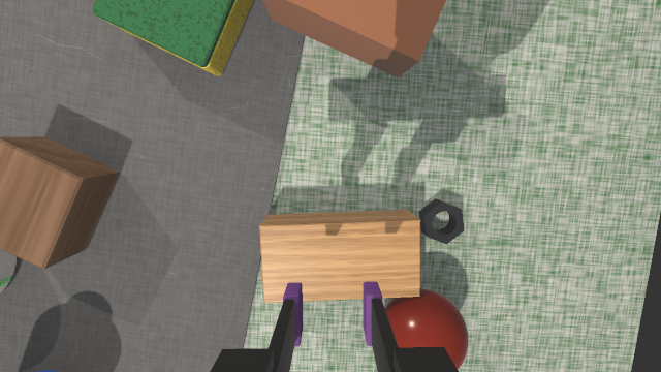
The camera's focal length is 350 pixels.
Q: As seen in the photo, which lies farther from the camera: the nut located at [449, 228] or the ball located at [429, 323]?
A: nut
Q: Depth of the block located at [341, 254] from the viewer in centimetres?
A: 21.6
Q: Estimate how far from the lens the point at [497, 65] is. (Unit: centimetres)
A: 23.8
